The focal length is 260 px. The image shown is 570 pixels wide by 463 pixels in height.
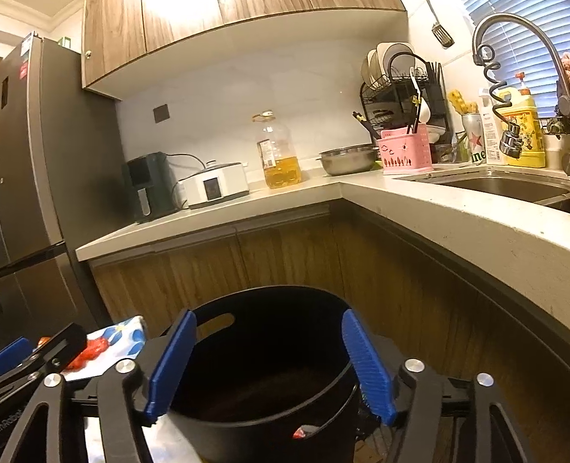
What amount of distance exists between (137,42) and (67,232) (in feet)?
2.84

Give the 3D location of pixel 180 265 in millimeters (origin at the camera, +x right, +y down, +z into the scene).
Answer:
(-345, 110, 824)

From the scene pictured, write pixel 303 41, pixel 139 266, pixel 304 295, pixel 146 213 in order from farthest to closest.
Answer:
pixel 303 41
pixel 146 213
pixel 139 266
pixel 304 295

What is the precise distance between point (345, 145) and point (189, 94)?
86.5 centimetres

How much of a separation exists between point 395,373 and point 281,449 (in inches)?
5.92

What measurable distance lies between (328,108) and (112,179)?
1160mm

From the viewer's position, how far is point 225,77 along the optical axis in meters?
1.20

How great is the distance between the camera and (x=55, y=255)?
0.67 meters

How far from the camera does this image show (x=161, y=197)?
1105 millimetres

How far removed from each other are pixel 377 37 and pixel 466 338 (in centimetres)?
152.6

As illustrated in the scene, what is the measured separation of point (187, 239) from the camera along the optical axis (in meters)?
0.81

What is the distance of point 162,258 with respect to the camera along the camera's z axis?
0.82 m

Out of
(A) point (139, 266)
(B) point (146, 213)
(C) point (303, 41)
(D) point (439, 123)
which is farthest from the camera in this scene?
(C) point (303, 41)

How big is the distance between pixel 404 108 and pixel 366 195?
92.6cm

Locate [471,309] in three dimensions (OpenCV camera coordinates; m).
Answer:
(0.218, 0.085, 0.240)

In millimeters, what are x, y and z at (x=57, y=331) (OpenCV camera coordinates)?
(-937, 398, 733)

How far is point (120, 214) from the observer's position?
44.89 inches

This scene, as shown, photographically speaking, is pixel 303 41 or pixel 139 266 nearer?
pixel 139 266

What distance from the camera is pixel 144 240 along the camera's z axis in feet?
2.59

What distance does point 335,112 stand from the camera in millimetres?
1261

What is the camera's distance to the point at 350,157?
3.499 feet

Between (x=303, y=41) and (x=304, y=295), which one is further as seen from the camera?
(x=303, y=41)

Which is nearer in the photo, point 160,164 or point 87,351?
point 87,351
